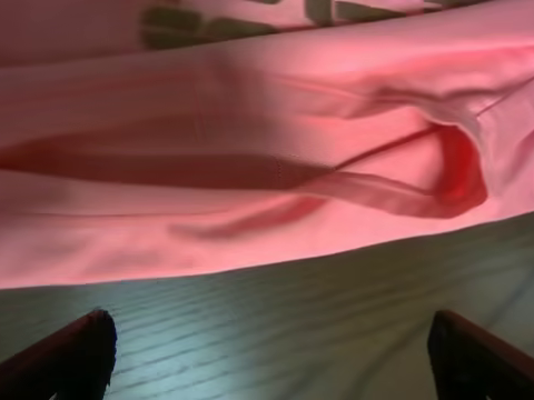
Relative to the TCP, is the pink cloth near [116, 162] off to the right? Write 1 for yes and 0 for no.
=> 0
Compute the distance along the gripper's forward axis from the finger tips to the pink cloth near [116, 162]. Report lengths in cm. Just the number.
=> 7.0
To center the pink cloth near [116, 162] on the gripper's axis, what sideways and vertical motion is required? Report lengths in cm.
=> left 6.1, then up 2.1
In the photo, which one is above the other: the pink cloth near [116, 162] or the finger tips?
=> the pink cloth near [116, 162]
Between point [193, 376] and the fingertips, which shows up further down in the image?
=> point [193, 376]
